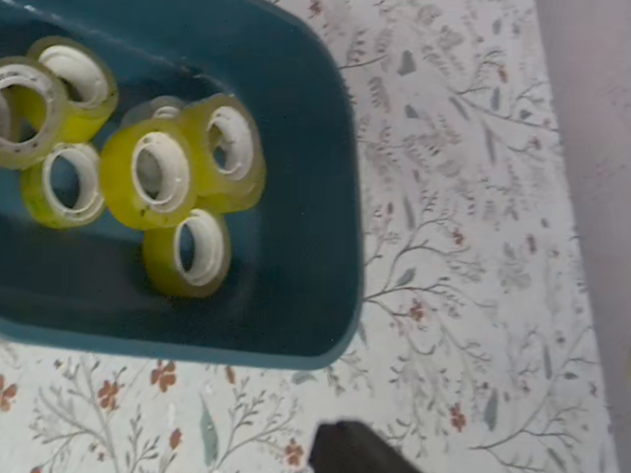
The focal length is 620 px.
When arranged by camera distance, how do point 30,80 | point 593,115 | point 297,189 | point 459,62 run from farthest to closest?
point 593,115
point 459,62
point 297,189
point 30,80

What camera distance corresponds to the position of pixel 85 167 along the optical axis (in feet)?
0.96

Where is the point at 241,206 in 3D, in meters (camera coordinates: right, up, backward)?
(-0.041, 0.015, -0.366)

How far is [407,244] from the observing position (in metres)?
0.55

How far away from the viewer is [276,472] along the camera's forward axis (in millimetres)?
404

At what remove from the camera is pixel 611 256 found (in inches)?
32.50

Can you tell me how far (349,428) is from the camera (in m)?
0.10

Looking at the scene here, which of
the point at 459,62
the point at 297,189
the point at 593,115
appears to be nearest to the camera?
the point at 297,189

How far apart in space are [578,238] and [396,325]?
388 mm

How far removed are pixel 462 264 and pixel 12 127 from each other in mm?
432

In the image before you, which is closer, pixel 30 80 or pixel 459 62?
pixel 30 80

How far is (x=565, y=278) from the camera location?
0.76m

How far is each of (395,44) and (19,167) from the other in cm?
40.6

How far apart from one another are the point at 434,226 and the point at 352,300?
241 millimetres

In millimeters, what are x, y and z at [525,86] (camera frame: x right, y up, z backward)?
(200, 152, -773)

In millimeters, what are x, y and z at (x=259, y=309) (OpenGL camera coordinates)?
(-33, -38, -379)

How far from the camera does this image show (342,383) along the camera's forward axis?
1.521 feet

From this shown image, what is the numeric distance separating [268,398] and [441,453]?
18.1 centimetres

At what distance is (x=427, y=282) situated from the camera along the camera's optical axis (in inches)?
22.30

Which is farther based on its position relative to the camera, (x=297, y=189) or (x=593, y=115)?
(x=593, y=115)

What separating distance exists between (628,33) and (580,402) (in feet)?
1.25

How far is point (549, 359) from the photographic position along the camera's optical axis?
705 millimetres
